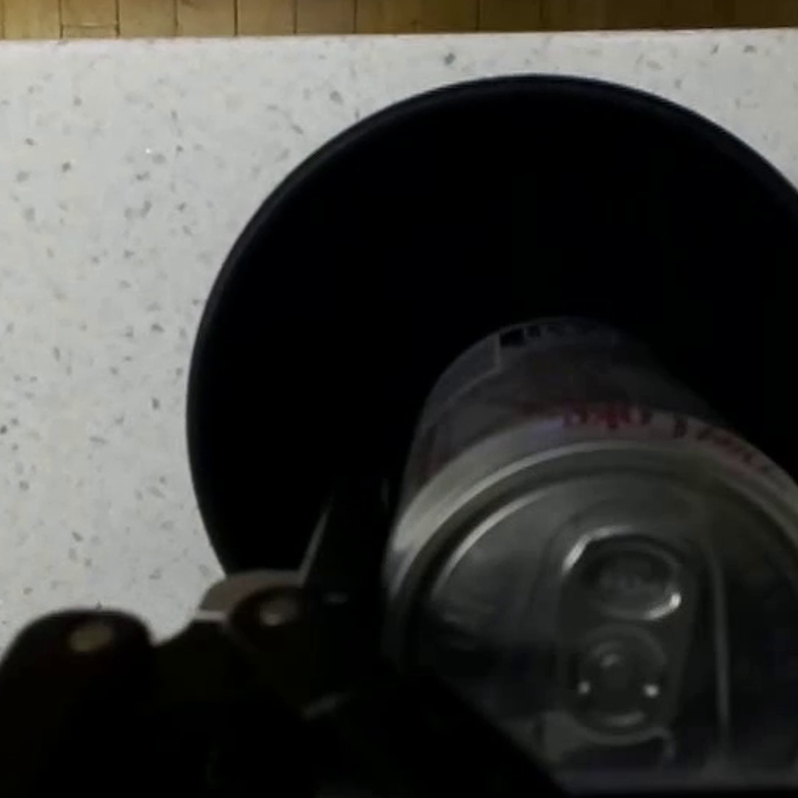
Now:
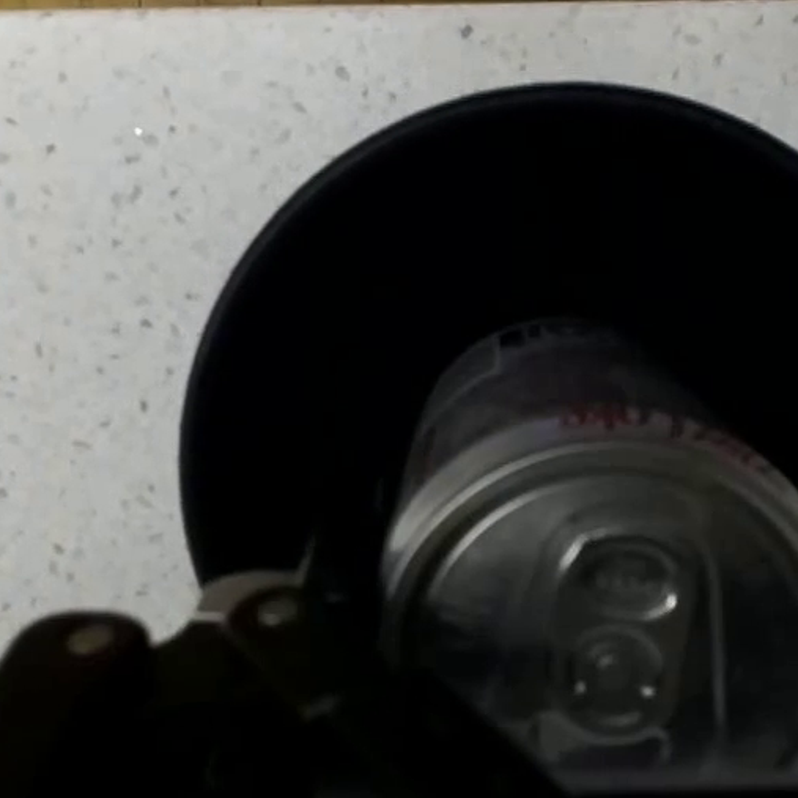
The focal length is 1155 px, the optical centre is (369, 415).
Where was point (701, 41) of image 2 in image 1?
[662, 68]
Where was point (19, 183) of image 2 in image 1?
[37, 199]
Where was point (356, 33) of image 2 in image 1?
[348, 61]
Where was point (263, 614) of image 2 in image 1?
on the gripper
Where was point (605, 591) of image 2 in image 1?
moved
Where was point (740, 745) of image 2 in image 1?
moved
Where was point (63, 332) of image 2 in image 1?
[79, 337]
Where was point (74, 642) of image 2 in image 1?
on the gripper
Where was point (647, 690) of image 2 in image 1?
moved
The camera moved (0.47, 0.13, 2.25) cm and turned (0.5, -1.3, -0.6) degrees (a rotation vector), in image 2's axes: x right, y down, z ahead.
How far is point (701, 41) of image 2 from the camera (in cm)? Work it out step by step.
Match in image 1: (662, 68)
Lens distortion: small
Without the rotation = (662, 68) rotated by (-0.5, 1.3, 0.6) degrees = (693, 80)
Parallax in y = 80 - 41 = 39 px
Pixels from centre = 80 - 415 = -335 px
Depth = (focal length * move down - pixels from centre * move ahead) / parallax = (1155 * 0.13 - (-335) * 2.25) / 39 = (150.15 - (-753.75)) / 39 = 903.9 / 39 = 23.2 cm
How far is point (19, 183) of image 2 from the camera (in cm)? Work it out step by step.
Match in image 1: (37, 199)
Lens distortion: small
Without the rotation = (37, 199) rotated by (-0.5, 1.3, 0.6) degrees = (68, 207)
Parallax in x = 68 - 19 = 49 px
Pixels from centre = 68 - 369 = -301 px
Depth = (focal length * move right - pixels from centre * move ahead) / parallax = (1155 * 0.47 - (-301) * 2.25) / 49 = (542.85 - (-677.25)) / 49 = 1220.1 / 49 = 24.9 cm
